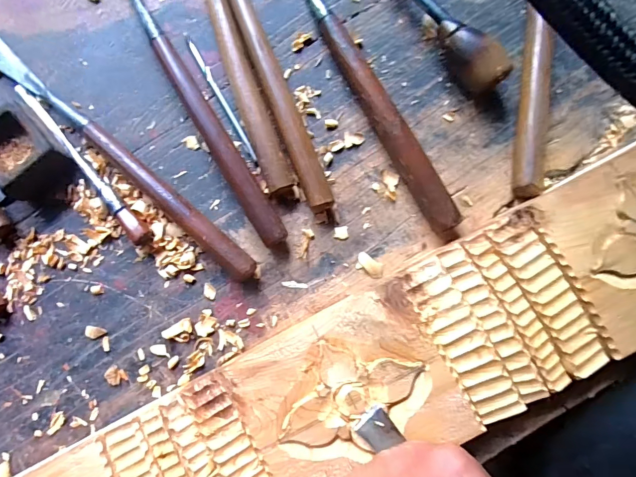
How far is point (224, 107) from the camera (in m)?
0.27
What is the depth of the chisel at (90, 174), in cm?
26.4
